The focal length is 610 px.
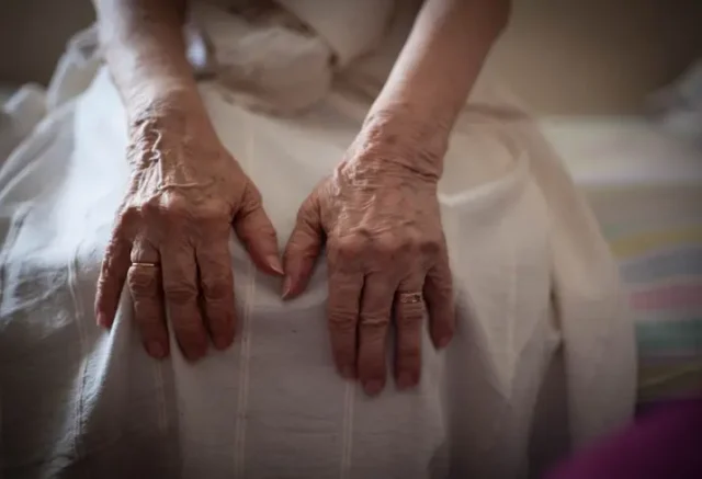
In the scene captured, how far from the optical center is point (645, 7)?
1.19 metres

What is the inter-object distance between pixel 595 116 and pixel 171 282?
1.02 meters

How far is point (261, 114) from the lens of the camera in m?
0.71

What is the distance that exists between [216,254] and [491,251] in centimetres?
27

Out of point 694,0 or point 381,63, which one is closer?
point 381,63

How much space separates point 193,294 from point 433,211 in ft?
0.78

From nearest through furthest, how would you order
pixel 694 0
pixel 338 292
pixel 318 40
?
pixel 338 292 → pixel 318 40 → pixel 694 0

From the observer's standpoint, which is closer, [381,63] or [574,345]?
[574,345]

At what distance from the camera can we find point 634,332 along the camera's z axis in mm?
656

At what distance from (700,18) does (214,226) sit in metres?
1.12

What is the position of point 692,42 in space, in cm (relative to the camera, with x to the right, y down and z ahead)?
(68, -39, 122)

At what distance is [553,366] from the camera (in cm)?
64

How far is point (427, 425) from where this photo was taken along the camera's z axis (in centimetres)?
58

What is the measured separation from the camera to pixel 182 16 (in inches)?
30.7

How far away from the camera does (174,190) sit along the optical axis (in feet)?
1.86

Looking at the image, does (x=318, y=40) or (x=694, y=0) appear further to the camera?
(x=694, y=0)

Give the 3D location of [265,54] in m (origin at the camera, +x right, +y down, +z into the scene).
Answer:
(-0.09, -0.21, 0.68)

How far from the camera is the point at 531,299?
0.62 metres

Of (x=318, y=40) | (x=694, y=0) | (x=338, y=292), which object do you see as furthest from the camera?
(x=694, y=0)

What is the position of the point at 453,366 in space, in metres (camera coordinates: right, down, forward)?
(0.10, 0.13, 0.62)

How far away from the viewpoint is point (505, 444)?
2.07ft

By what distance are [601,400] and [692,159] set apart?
532 mm

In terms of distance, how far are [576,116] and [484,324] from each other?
2.69ft
